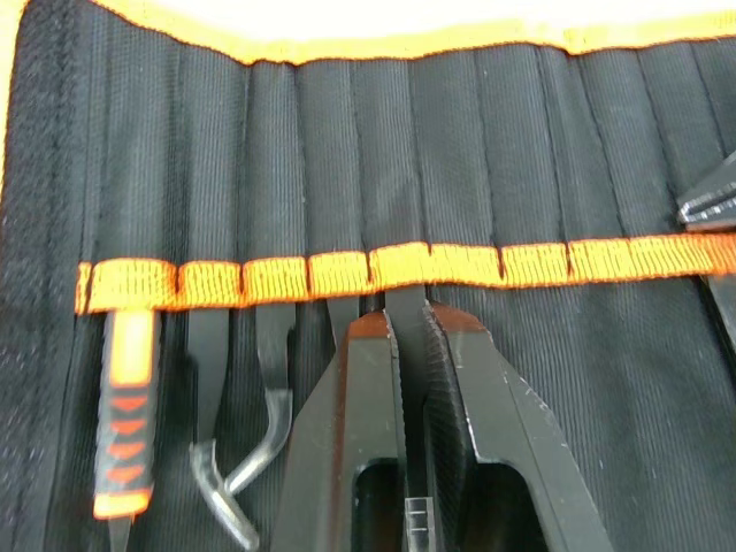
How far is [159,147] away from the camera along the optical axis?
103 mm

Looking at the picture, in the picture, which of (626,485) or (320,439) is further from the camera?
(626,485)

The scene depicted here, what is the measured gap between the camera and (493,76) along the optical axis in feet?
0.39

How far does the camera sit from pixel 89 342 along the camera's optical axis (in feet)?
0.30

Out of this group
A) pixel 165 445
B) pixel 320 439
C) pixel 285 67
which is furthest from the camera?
pixel 285 67

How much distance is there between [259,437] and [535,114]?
0.10 metres

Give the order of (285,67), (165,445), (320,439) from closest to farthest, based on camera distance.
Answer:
1. (320,439)
2. (165,445)
3. (285,67)

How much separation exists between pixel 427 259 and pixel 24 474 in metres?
0.09

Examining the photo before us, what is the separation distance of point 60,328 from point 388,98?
0.09m

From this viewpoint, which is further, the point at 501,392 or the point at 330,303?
the point at 330,303

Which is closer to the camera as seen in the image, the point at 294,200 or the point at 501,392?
the point at 501,392

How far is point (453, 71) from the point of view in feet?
0.39

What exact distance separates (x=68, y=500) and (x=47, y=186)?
0.06m

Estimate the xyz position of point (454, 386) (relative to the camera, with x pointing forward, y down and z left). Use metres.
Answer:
(0.069, 0.017, -0.013)

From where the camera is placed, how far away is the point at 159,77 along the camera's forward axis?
0.11 metres

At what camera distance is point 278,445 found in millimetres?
88

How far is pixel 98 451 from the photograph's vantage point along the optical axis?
83 mm

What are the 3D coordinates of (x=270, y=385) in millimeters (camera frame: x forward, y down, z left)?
(94, 23, 20)

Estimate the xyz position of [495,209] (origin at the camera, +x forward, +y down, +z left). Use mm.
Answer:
(110, -16, -31)

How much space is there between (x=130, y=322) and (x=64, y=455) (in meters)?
0.03

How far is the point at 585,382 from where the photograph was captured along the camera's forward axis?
0.325ft

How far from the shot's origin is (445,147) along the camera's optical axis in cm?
11.4
